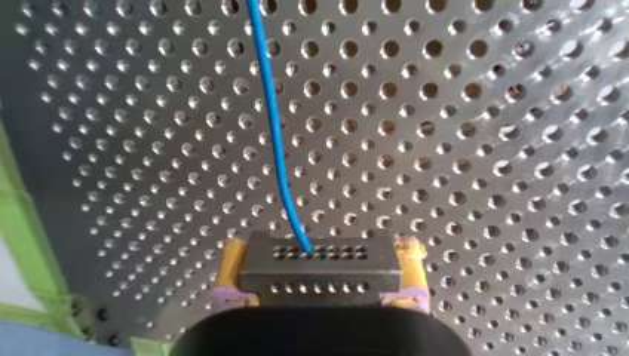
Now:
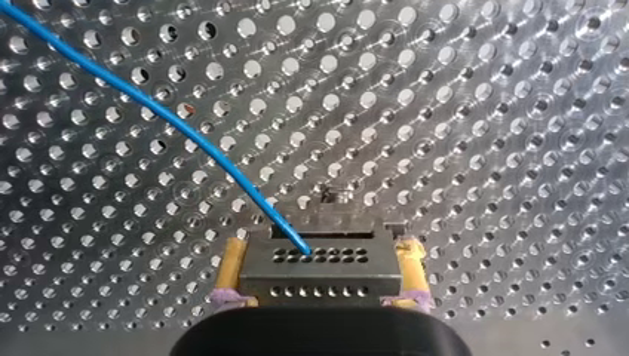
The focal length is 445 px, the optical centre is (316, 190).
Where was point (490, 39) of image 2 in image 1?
out of view
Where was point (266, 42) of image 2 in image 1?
out of view
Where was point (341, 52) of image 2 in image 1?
out of view
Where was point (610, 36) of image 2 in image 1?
out of view
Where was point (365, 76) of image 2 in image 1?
out of view
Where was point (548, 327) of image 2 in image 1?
out of view
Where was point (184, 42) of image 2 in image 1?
out of view
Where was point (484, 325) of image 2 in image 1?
out of view
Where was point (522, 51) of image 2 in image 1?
out of view
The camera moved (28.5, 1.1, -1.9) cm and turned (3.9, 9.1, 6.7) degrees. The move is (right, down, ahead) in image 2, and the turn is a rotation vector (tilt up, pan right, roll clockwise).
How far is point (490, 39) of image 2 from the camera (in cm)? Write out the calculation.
Match in image 1: out of view, so can't triangulate
Depth by eye ≈ 22.5 cm
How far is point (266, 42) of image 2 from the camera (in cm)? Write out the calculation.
Match in image 1: out of view, so can't triangulate
Depth by eye ≈ 22.9 cm
